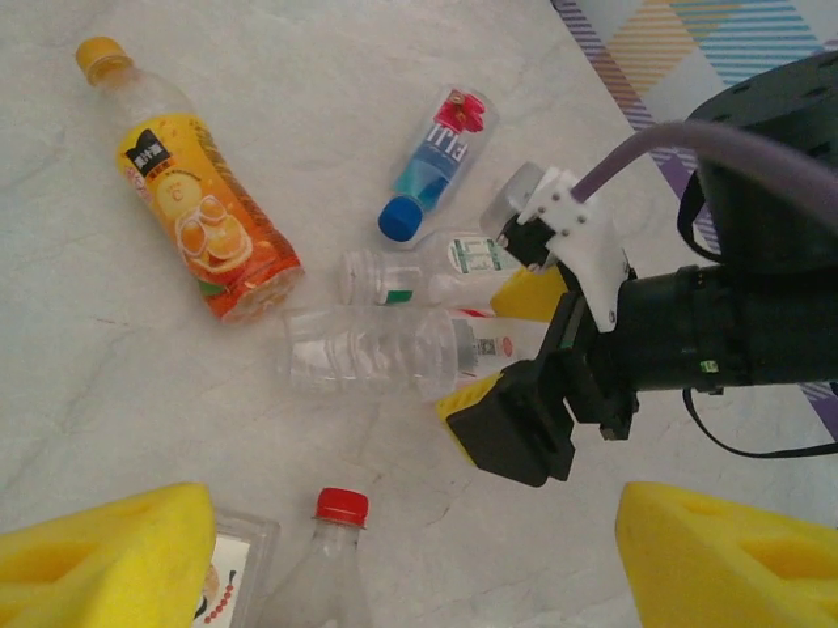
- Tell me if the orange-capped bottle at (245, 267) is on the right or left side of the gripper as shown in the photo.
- Left.
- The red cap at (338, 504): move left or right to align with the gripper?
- Right.
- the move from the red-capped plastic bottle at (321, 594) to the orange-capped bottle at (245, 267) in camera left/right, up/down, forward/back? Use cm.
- Left 4.8 cm; up 18.2 cm; forward 2.0 cm.
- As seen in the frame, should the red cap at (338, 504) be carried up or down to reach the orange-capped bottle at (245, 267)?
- Up.
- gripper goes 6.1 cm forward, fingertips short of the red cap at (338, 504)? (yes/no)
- Yes.
